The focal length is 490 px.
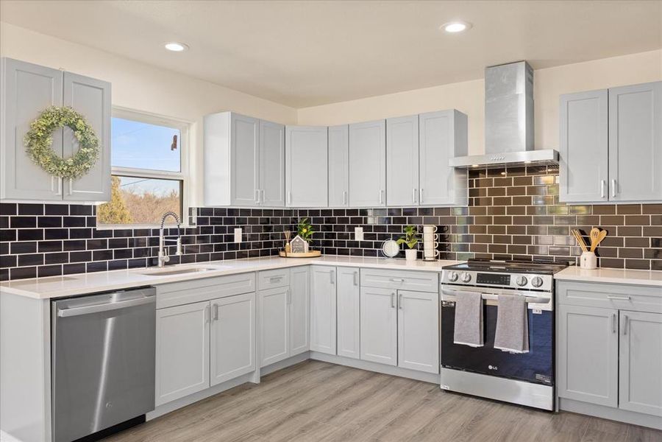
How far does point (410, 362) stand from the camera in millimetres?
3932

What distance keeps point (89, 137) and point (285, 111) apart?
2531mm

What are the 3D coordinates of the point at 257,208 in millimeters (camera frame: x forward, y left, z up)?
(4555, 693, 121)

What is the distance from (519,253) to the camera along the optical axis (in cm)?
407

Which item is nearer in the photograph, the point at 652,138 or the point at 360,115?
the point at 652,138

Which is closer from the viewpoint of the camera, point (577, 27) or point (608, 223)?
point (577, 27)

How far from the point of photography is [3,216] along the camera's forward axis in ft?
9.75

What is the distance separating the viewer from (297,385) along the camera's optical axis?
12.5ft

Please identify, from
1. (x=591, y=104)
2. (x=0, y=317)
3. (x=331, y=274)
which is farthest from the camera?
(x=331, y=274)

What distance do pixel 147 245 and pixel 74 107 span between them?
123 centimetres

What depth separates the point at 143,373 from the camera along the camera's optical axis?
119 inches

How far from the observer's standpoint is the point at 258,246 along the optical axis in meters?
4.91

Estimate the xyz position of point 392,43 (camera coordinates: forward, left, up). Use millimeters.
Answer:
(3389, -428, 1233)

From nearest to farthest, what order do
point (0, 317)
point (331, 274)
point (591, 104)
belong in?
point (0, 317) < point (591, 104) < point (331, 274)

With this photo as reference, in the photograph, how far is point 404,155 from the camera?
14.2 feet

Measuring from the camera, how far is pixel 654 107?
10.8 feet

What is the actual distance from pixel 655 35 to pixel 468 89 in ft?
4.70

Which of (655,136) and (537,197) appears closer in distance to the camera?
(655,136)

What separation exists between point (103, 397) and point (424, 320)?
7.62 ft

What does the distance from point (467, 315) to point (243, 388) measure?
5.87 ft

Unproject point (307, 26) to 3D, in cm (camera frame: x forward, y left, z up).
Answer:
(308, 15, 123)

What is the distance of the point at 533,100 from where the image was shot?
13.1 ft

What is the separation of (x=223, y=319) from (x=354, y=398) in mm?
1120
